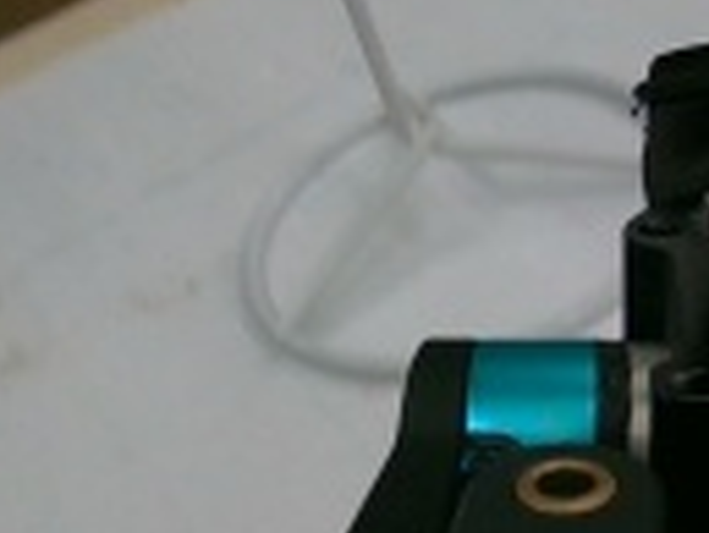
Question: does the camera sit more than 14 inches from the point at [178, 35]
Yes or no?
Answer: yes

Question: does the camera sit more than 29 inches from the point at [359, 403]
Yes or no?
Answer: no

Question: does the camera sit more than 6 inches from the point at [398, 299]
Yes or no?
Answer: yes

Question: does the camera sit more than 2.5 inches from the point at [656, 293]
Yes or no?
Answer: yes

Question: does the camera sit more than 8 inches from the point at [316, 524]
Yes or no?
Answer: yes

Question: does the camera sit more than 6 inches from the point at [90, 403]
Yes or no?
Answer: yes

